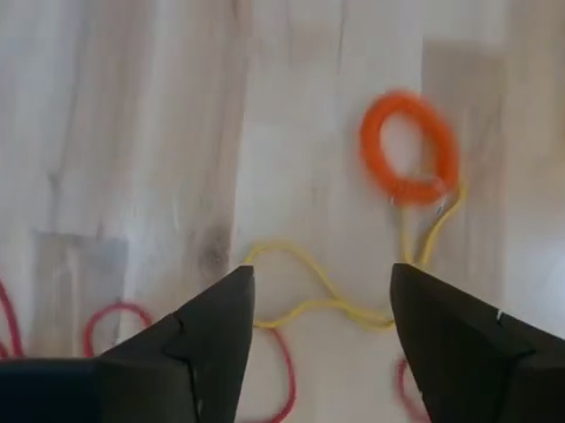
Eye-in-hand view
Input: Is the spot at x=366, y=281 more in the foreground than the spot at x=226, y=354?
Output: no
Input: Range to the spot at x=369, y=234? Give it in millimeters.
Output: 179 mm
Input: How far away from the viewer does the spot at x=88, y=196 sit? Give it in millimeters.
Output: 167 mm
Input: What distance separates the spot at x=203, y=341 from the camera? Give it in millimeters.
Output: 63 mm
